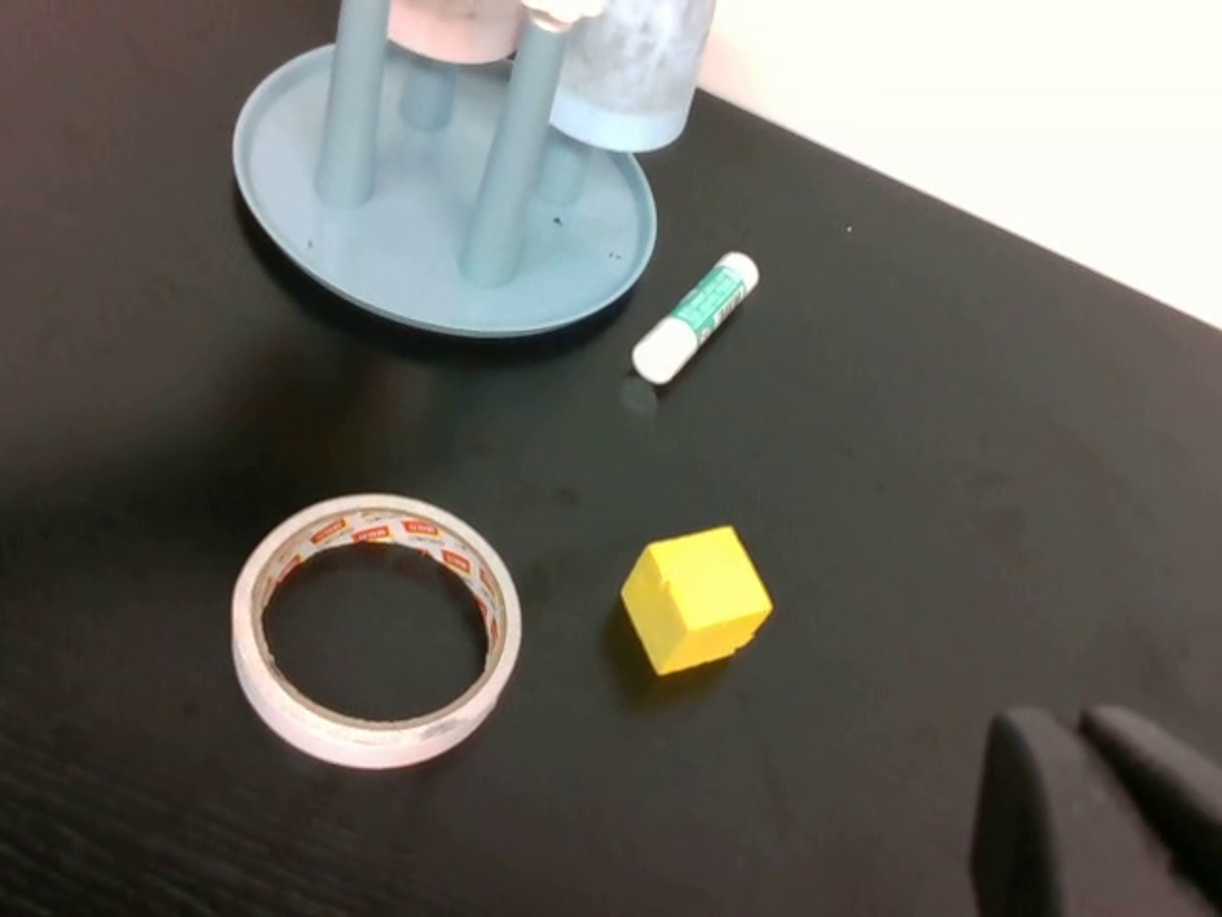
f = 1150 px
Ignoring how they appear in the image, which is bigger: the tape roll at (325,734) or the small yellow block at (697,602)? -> the tape roll
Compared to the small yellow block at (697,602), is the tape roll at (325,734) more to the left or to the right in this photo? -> left
